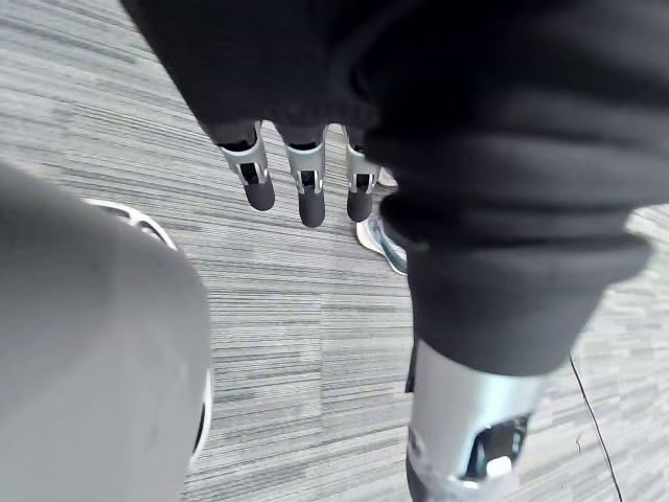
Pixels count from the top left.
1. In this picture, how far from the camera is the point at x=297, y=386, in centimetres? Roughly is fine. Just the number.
65
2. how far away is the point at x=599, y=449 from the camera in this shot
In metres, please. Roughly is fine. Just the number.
1.21
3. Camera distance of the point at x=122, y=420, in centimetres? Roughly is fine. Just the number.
12
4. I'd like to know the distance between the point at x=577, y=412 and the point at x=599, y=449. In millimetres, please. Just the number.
207
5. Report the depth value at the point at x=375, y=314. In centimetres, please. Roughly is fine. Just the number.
78
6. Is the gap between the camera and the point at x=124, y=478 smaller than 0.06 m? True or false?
False
